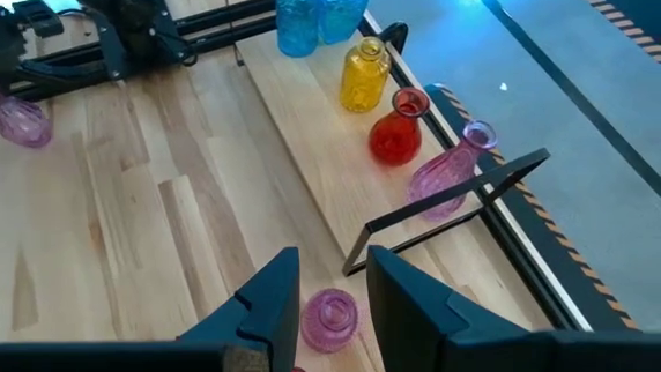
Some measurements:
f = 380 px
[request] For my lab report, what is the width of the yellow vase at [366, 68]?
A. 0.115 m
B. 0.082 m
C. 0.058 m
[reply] C
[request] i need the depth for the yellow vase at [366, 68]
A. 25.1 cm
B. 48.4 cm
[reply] B
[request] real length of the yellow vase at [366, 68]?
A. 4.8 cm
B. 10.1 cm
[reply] B
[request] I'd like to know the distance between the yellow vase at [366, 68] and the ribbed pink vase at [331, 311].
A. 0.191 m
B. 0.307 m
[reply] B
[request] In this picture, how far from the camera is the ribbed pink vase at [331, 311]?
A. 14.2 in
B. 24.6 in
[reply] A
